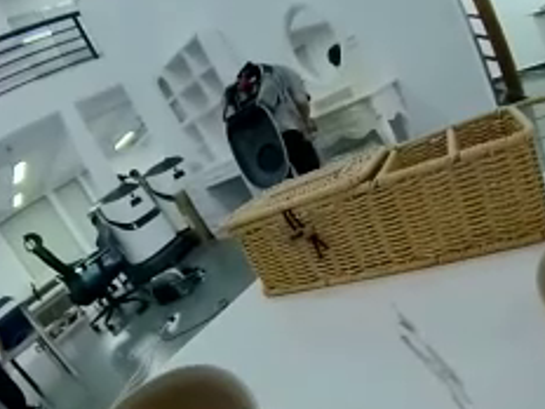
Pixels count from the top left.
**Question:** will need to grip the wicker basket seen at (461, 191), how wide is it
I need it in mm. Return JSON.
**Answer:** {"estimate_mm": 115}

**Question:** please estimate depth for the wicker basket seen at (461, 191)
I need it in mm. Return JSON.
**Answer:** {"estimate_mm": 263}

